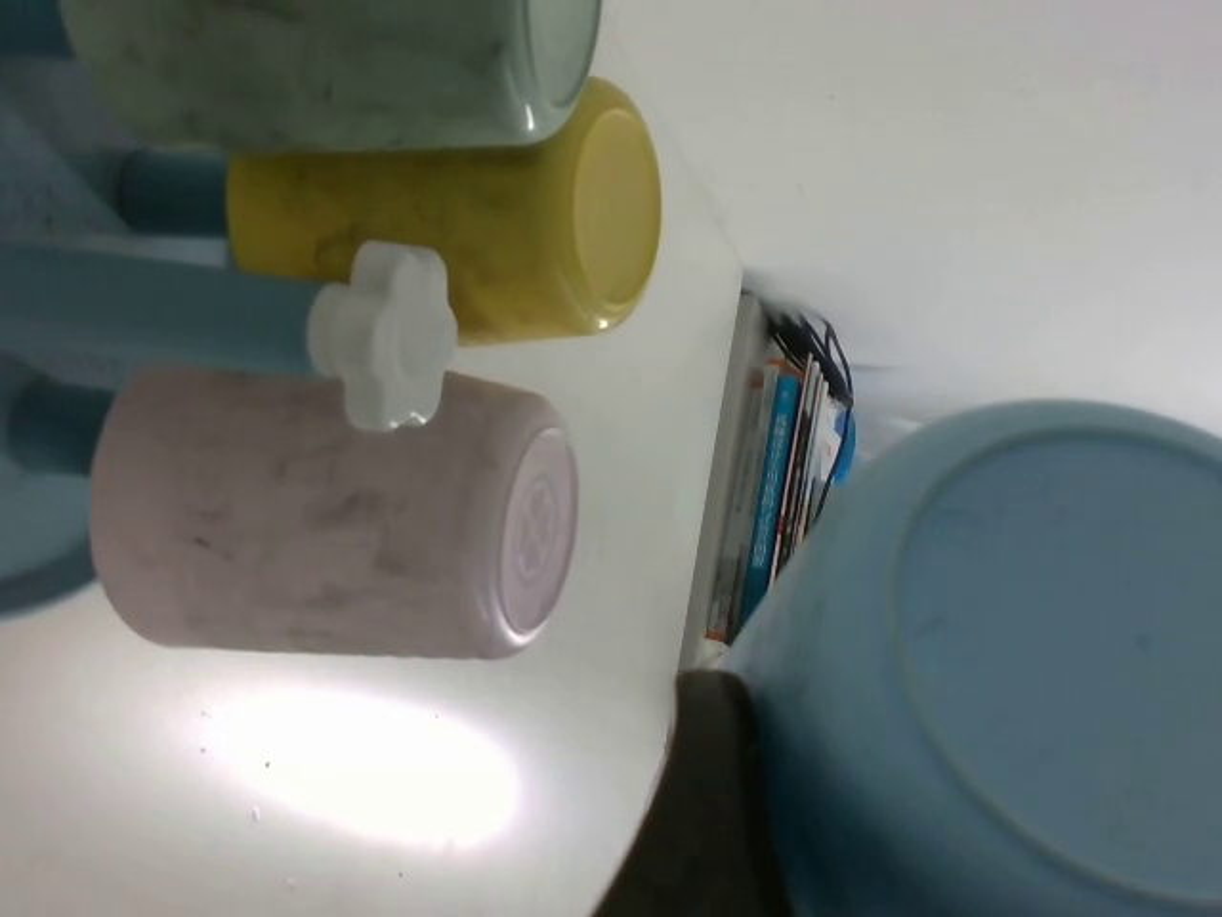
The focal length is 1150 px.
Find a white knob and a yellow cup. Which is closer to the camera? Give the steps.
White knob: at (384, 333), depth: about 18.3 cm
Yellow cup: at (545, 230), depth: about 24.5 cm
Depths: 18.3 < 24.5
Answer: white knob
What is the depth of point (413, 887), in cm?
55.3
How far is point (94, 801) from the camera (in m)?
0.342
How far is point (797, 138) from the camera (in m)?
0.739
